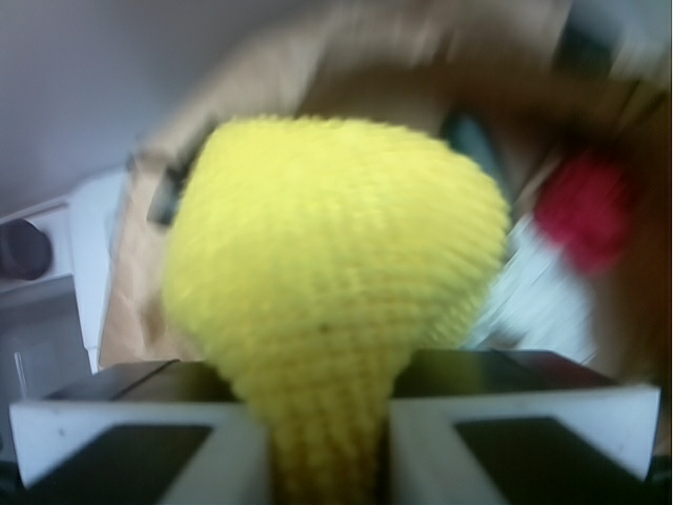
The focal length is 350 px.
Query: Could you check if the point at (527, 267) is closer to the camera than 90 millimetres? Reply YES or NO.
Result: NO.
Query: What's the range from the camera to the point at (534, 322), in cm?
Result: Roughly 17.0 centimetres.
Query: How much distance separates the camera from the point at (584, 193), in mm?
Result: Roughly 165 millimetres.
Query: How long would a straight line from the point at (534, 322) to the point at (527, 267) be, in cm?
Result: Roughly 2.8 centimetres.
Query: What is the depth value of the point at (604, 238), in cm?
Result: Roughly 16.2 centimetres.
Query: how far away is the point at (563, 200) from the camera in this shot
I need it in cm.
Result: Roughly 17.2 centimetres.
